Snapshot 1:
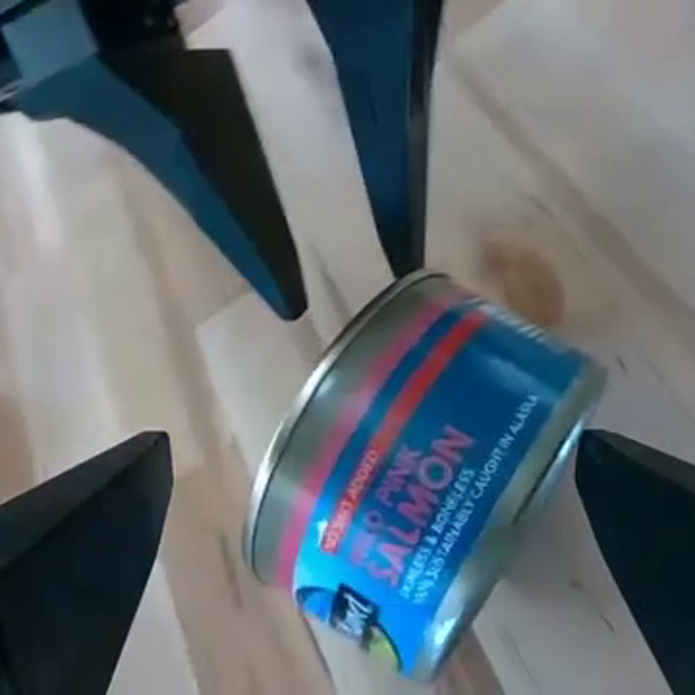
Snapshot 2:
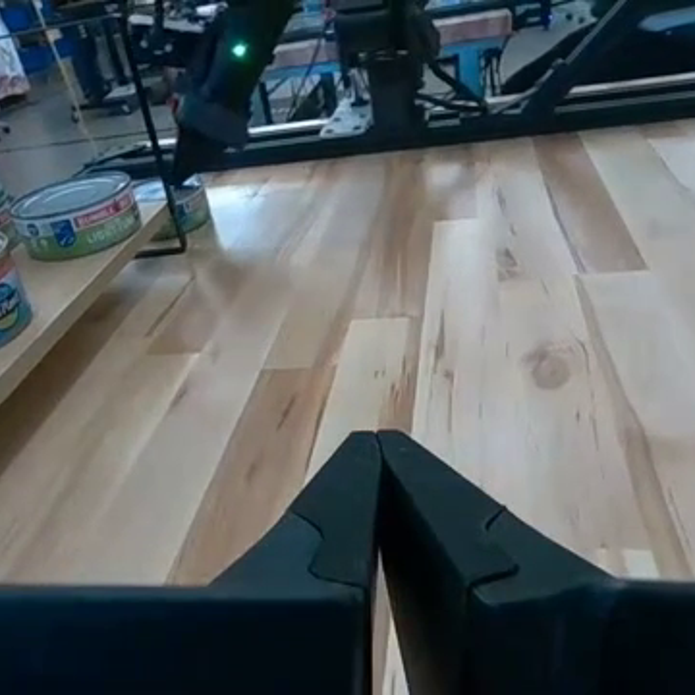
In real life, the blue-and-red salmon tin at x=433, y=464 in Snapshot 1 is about 7 cm long.
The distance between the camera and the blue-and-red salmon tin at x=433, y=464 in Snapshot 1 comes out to 11 cm.
